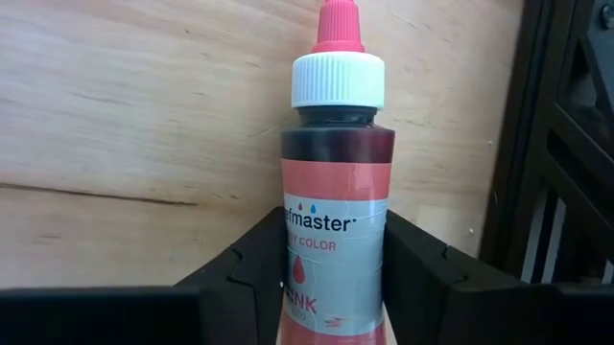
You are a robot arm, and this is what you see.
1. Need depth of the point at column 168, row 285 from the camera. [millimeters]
113 mm
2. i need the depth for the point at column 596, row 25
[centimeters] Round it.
12 cm
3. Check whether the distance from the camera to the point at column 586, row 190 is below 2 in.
nope
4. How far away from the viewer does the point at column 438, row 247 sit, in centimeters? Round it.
8 cm
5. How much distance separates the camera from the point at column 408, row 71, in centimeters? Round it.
13 cm
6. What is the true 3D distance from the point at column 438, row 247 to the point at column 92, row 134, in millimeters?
107 mm
